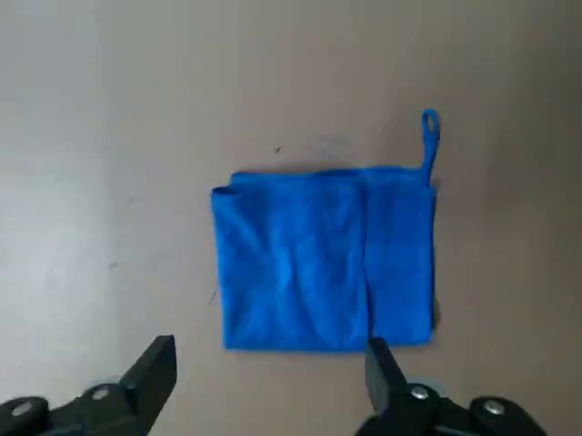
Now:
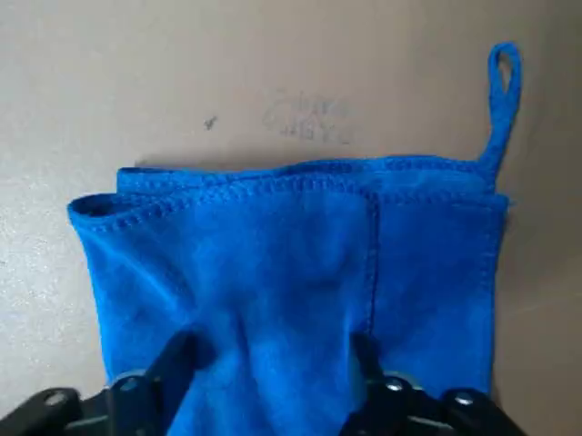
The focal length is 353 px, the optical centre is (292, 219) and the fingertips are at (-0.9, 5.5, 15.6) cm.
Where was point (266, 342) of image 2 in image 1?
[306, 265]
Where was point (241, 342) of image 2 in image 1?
[292, 265]
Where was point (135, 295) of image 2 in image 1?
[238, 239]
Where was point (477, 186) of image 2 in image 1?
[419, 182]
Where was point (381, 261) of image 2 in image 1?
[368, 219]
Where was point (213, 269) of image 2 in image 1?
[280, 225]
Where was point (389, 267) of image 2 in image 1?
[372, 225]
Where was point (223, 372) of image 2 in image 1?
[282, 281]
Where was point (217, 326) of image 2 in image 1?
[280, 256]
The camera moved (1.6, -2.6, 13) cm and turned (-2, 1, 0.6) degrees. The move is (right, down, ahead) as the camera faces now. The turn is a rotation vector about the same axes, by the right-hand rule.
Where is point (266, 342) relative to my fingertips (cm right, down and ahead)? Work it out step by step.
Match in image 1: (306, 265)
Lens distortion: small
Without the rotation = (306, 265) rotated by (2, -1, -0.6) degrees = (300, 252)
Disparity in y = 252 − 342 = -90 px
Pixels from centre = 252 − 219 = 33 px
Depth = (focal length × move down − pixels from centre × move ahead) / disparity = (353 × (-2.6) − 33 × 13) / (-90) = (-917.8 − 429) / (-90) = -1346.8 / (-90) = 15.0 cm
Right of the camera = (x − centre x) × depth / focal length = (266 − 292) × 15.0 / 353 = -1.1 cm
Down from the camera = (y − centre y) × depth / focal length = (342 − 219) × 15.0 / 353 = 5.2 cm
From the fingertips = (right, down, depth) − fingertips = (-1.1, 5.2, 15.0) − (-0.9, 5.5, 15.6) = (-0.2, -0.3, -0.6) cm
Between the fingers? yes
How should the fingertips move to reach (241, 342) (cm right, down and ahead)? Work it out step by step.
Match in image 1: (292, 265)
Lens distortion: small
Without the rotation = (292, 265) rotated by (2, -1, -0.6) degrees = (286, 253)
Disparity in y = 253 − 342 = -89 px
Pixels from centre = 253 − 219 = 34 px
Depth = (focal length × move down − pixels from centre × move ahead) / disparity = (353 × (-2.6) − 34 × 13) / (-89) = (-917.8 − 442) / (-89) = -1359.8 / (-89) = 15.3 cm
Right of the camera = (x − centre x) × depth / focal length = (241 − 292) × 15.3 / 353 = -2.2 cm
Down from the camera = (y − centre y) × depth / focal length = (342 − 219) × 15.3 / 353 = 5.3 cm
From the fingertips = (right, down, depth) − fingertips = (-2.2, 5.3, 15.3) − (-0.9, 5.5, 15.6) = (-1.3, -0.2, -0.3) cm
Between the fingers? yes
